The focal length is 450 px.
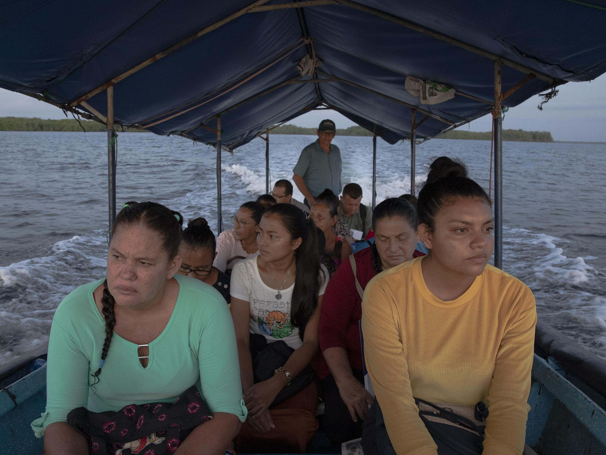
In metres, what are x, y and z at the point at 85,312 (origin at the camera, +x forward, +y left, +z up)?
(1.61, 0.79, -0.31)

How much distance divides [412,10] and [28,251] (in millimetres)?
9941

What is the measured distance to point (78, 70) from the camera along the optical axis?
3.05 m

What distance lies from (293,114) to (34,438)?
7830 millimetres

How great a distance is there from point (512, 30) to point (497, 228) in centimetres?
162

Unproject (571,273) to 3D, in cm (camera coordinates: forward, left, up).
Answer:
(906, -529, -90)

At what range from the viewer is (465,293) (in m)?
1.67

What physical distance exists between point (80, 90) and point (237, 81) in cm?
202

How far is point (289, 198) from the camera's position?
596cm

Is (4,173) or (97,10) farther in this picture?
(4,173)

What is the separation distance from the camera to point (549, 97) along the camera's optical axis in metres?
3.35

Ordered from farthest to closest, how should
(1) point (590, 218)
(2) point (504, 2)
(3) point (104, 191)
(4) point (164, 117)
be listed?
1. (3) point (104, 191)
2. (1) point (590, 218)
3. (4) point (164, 117)
4. (2) point (504, 2)

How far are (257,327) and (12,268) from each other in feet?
25.5

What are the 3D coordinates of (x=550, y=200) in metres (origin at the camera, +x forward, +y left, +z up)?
(18.52, -10.00, 1.09)

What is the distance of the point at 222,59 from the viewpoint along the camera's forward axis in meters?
4.03

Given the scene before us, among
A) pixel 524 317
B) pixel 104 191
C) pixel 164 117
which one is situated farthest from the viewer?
pixel 104 191

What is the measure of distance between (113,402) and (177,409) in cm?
29

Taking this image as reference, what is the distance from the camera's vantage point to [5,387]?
2.15 metres

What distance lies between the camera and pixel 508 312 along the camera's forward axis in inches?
65.3

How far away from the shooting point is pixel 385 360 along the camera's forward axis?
1.66m

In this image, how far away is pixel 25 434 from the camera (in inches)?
83.9

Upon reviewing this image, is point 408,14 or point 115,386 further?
point 408,14
